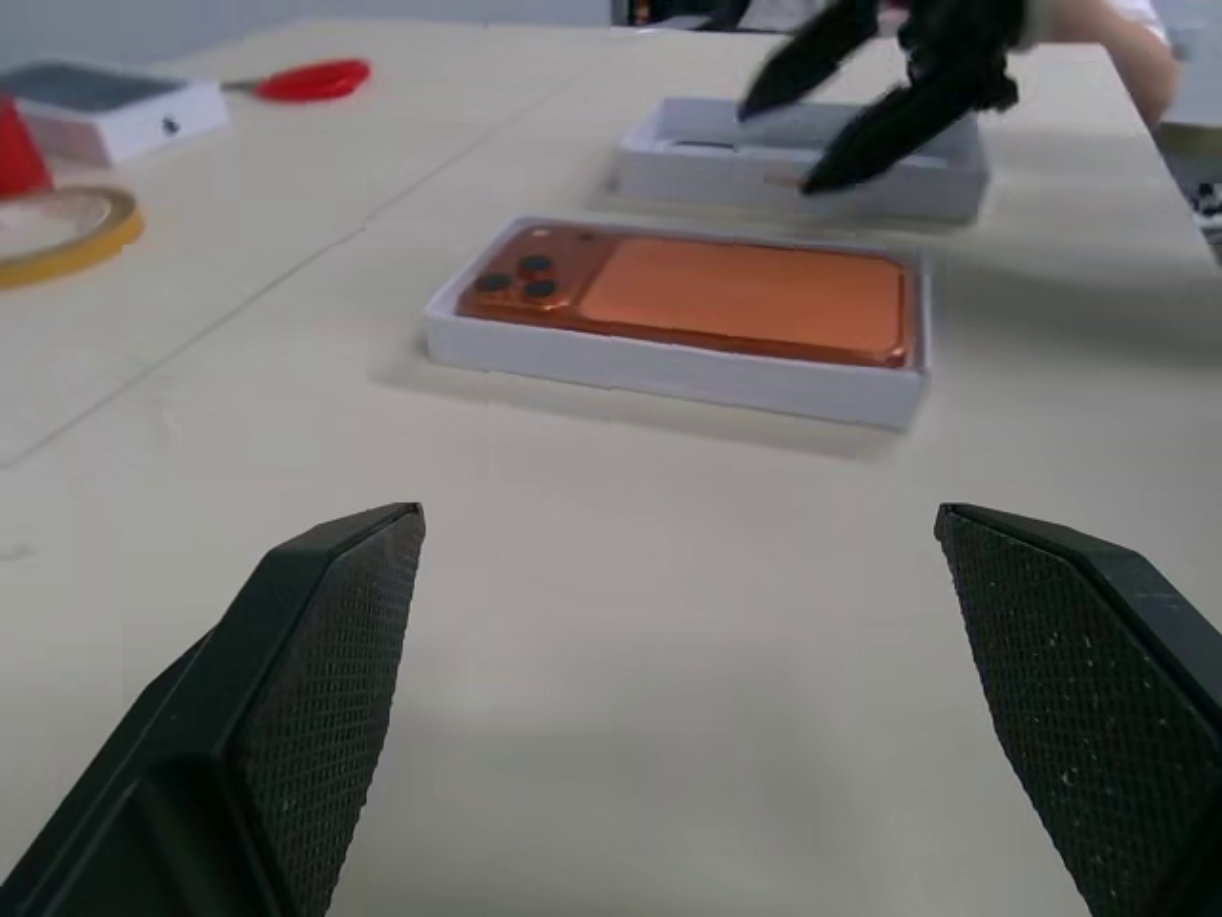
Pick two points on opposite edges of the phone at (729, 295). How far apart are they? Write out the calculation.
True span ≈ 15.8 cm
Endpoints: (479, 271), (910, 314)
Span in pixels = √((910 - 479)² + (314 - 271)²) = 433 px
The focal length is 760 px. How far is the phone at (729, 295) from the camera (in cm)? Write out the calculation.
Distance from the camera = focal length · true span / span in pixels = 760 · 15.8 / 433 = 27.7 cm
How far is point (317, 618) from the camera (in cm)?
6.8
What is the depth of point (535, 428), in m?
0.250
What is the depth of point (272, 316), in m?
0.314
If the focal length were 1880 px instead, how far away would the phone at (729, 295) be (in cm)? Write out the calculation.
Distance from the camera = focal length · true span / span in pixels = 1880 · 15.8 / 433 = 68.6 cm
